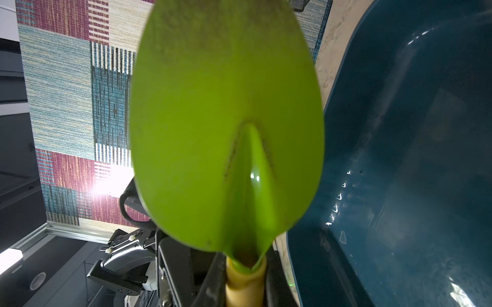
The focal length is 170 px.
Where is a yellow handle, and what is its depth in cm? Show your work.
Position in the image: (245, 286)
Opposite edges: (226, 281), (264, 282)
Size in the image = sqrt((264 - 226)**2 + (282 - 281)**2) = 38 px
True size ~ 1.4 cm
Depth = focal length * true size / size in the image = 170 * 1.4 / 38 = 6.3 cm
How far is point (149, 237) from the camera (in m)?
0.281
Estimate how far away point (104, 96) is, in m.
0.611
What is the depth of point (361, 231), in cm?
24.2
